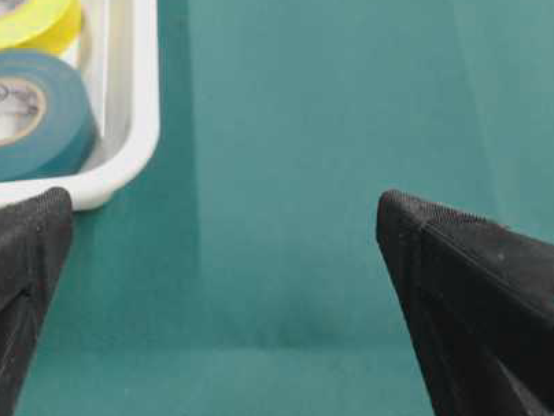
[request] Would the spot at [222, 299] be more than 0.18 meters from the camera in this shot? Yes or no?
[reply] yes
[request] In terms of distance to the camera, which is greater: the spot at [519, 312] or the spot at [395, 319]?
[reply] spot at [395, 319]
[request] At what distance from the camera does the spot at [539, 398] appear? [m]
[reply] 0.098
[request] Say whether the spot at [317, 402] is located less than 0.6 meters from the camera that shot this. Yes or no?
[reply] yes
